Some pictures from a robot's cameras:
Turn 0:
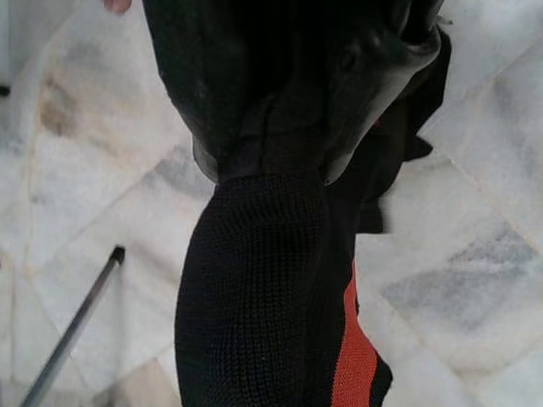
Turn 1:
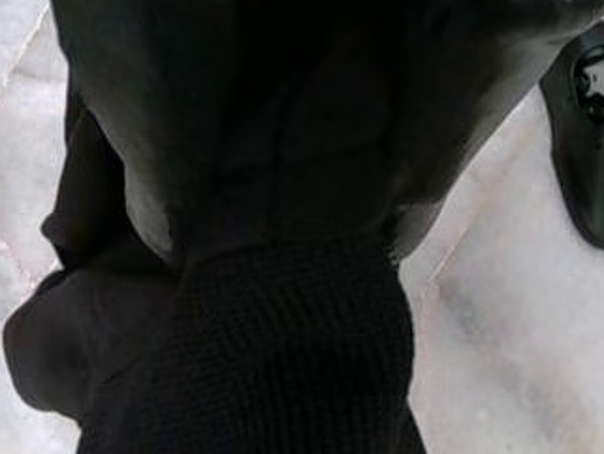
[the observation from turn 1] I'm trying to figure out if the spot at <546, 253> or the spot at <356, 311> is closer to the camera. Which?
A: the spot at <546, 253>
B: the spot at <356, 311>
B: the spot at <356, 311>
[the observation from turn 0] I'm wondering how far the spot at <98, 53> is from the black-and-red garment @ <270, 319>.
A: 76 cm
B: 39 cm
A: 76 cm
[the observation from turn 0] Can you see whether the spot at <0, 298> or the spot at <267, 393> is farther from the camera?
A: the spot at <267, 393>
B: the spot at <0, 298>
B: the spot at <0, 298>
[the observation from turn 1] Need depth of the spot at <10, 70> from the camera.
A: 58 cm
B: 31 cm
A: 58 cm
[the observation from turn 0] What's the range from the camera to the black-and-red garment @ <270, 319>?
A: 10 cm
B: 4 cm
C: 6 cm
C: 6 cm
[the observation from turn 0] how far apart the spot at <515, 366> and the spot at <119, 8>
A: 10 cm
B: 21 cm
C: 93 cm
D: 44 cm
C: 93 cm
